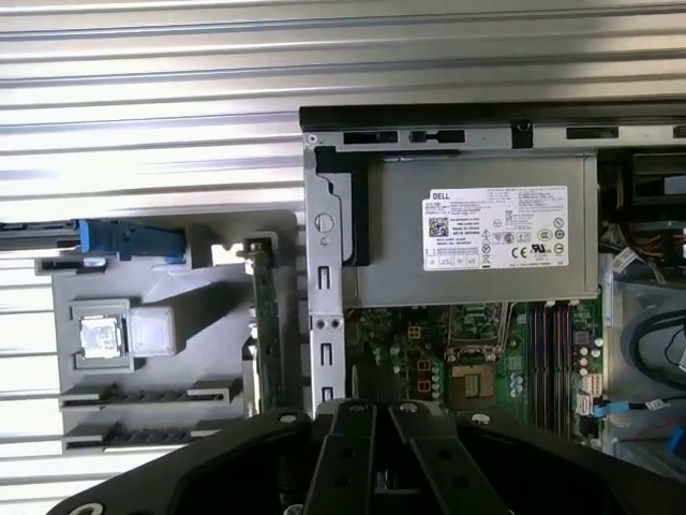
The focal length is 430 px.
How much distance separates the camera from the point at (592,433)? Report lengths in centimetres. Digits only.

36.7

From where this photo was taken, how far away is the point at (165,81)? Report lengths in centimetres. Digits only.

36.9

How far is the point at (394,32) from where the picture was taken? Report lengths in centimetres. Digits only.

36.9

Need depth of the point at (539,205) from the camera. Report lengths in centimetres. Digits only.

22.3

Does the point at (78,335) lie farther from the camera than the point at (331,355)?

Yes

How far back from the lens is the point at (585,462)? Report lengths in centimetres. Digits only.

9.0

How far is the point at (78,335) to the point at (585,462)? Report lengths in centimetres. Digits only.

39.6

